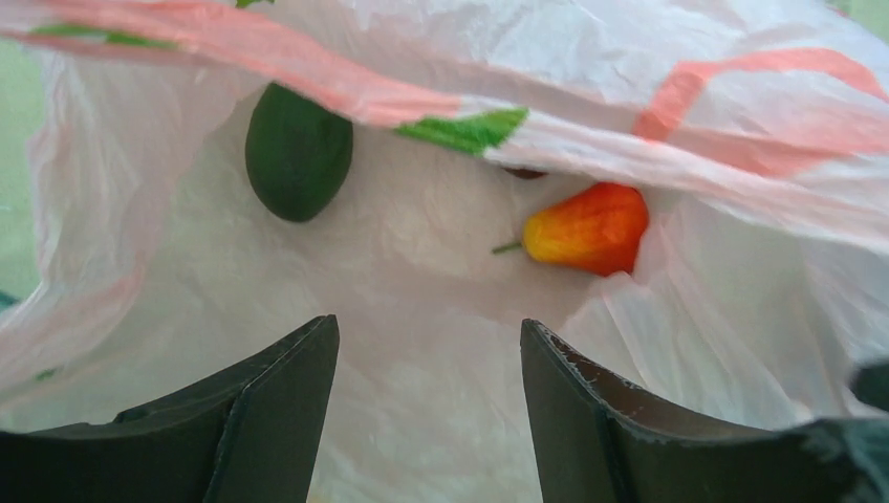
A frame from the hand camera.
> Dragging the mouse pointer from the dark green avocado to the orange-red mango in this image, which way would it move, left or right?
right
> If the orange-red mango got shoved toward the dark green avocado, would it move to the right from the camera's view?
no
